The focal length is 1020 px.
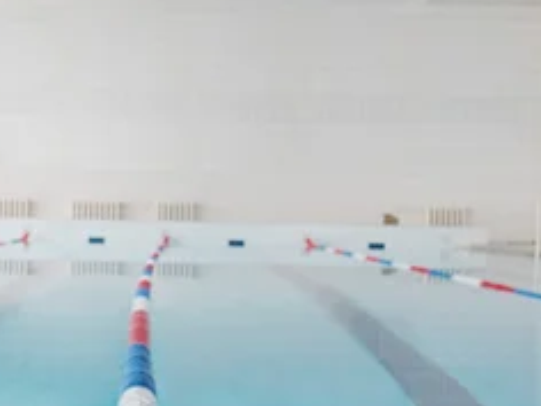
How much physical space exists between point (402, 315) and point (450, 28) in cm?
909

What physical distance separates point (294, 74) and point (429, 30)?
6.12ft

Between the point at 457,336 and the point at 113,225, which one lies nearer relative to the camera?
the point at 457,336

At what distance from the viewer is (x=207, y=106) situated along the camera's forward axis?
13836mm

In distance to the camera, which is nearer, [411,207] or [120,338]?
[120,338]

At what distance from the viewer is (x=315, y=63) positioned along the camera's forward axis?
1407 cm

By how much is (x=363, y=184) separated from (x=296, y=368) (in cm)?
1024

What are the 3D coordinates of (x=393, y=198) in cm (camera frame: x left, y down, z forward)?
(-163, -4, 1418)

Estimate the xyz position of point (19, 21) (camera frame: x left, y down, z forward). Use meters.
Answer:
(3.32, -2.40, 13.52)

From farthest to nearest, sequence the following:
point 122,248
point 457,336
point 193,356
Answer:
point 122,248
point 457,336
point 193,356

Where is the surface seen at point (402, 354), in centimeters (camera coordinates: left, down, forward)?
(-56, 65, 441)

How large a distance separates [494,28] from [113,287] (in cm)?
891

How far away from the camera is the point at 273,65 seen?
1396 centimetres

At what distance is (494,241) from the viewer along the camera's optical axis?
14050mm

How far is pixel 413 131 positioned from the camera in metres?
14.2

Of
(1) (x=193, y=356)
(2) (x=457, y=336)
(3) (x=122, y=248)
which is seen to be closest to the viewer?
(1) (x=193, y=356)

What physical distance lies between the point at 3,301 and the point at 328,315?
1911 millimetres

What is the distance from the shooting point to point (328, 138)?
46.1 ft

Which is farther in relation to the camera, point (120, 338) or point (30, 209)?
point (30, 209)

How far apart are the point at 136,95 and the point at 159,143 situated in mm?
705

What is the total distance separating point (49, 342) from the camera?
4.41m

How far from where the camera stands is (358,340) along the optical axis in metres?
4.80

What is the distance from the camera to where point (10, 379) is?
3540 millimetres
